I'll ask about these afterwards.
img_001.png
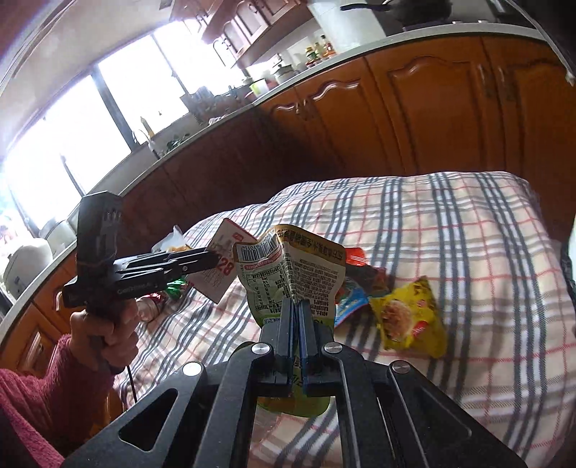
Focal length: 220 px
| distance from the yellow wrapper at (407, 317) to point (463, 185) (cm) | 21.9 |
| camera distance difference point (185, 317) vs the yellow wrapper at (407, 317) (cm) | 16.8 |
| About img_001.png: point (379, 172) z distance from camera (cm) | 90.0 |
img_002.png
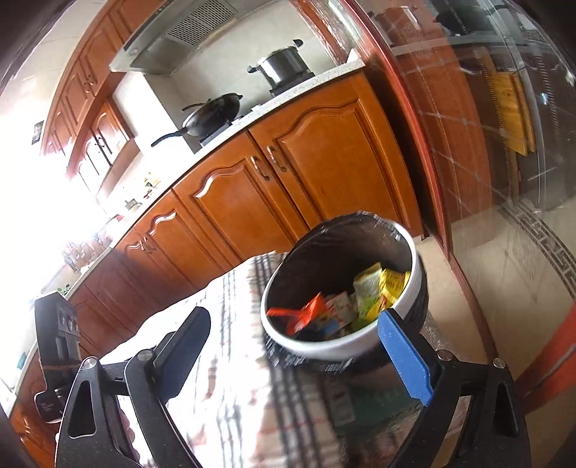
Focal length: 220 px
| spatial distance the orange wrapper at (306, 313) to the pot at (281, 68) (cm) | 89.7 |
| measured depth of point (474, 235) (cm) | 38.8 |
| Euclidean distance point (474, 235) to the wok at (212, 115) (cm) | 104.2 |
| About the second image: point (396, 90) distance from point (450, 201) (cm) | 34.9 |
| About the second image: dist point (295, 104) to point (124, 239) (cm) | 121.6 |
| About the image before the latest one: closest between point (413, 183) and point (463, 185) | point (463, 185) |
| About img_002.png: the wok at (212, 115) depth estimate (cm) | 80.8 |
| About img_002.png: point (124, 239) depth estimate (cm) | 108.2 |
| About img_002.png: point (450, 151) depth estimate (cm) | 35.6 |
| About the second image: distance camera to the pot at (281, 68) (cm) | 67.2 |
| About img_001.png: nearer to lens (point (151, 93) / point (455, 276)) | point (455, 276) |
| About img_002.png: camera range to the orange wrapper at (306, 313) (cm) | 23.9 |
